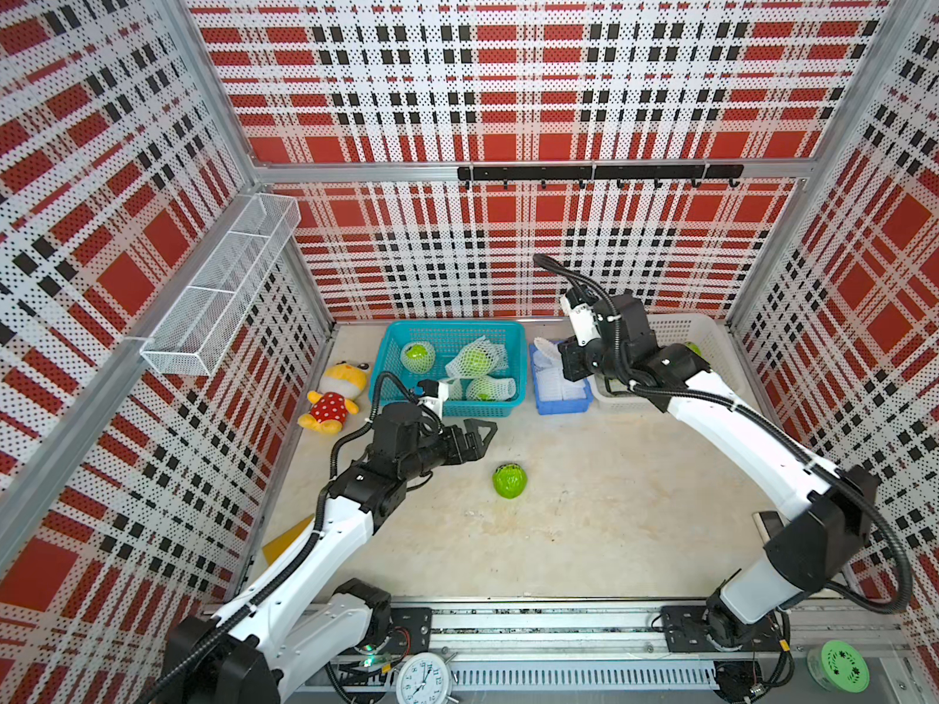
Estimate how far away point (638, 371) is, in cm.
56.1
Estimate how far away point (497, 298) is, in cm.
124.6
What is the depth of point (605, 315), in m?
0.58
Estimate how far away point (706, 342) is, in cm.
109.4
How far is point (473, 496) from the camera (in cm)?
91.1
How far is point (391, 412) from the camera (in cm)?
61.4
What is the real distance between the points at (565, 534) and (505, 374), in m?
0.43
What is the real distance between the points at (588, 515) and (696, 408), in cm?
45.9
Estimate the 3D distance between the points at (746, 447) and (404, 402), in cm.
45.7
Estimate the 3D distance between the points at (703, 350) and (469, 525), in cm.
71.4
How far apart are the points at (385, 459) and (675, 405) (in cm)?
39.6
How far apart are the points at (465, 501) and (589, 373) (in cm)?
41.6
